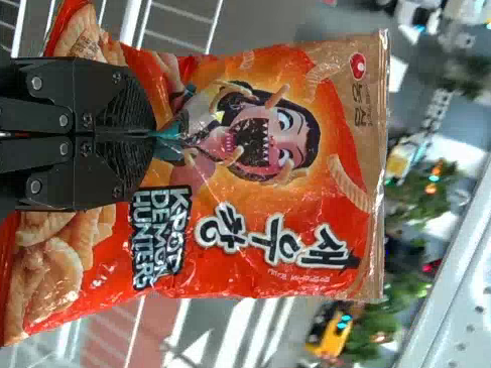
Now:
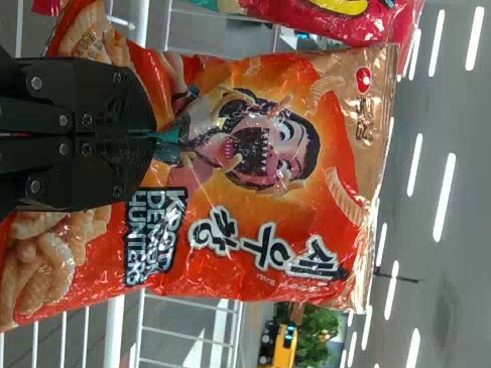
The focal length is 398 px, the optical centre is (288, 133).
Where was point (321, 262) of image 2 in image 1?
moved
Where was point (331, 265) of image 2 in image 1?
moved
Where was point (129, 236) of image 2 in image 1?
moved
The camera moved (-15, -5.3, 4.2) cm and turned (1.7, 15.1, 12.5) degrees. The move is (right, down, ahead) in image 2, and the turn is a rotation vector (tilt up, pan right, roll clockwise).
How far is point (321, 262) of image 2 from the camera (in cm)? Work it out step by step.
Same point in image 1: it moved, so can't triangulate
Depth by eye ≈ 21.8 cm
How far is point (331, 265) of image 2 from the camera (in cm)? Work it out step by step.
Same point in image 1: it moved, so can't triangulate
Depth by eye ≈ 21.9 cm
